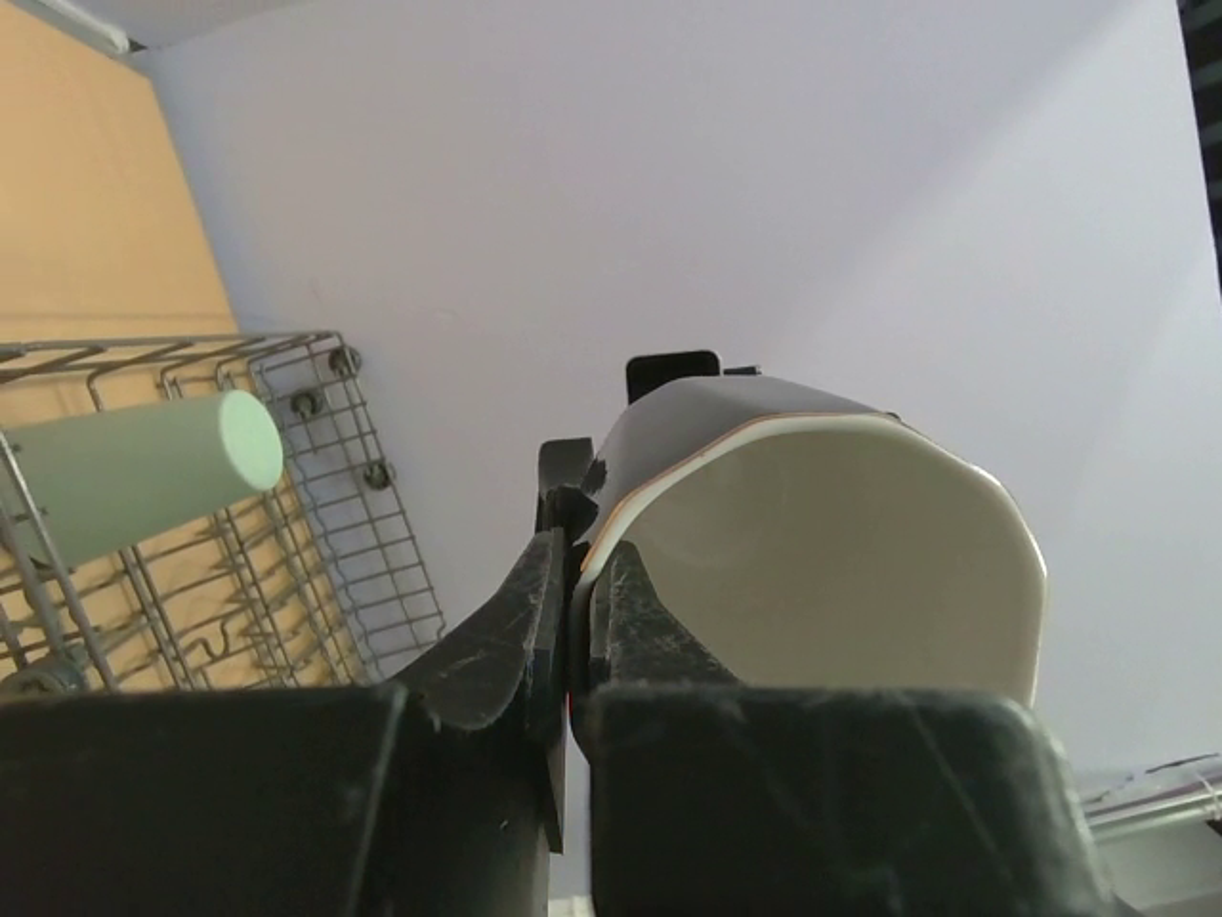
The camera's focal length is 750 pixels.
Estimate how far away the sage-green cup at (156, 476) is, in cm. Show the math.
Real span: about 7.0 cm
Endpoints: (131, 407), (175, 527)
Span in pixels = sqrt((175 - 131)^2 + (527 - 407)^2) = 128 px
Distance = focal length * real span / span in pixels = 750 * 7.0 / 128 = 41.0 cm
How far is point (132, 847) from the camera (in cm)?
3.1
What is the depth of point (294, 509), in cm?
72.8
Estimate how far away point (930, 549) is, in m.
0.139
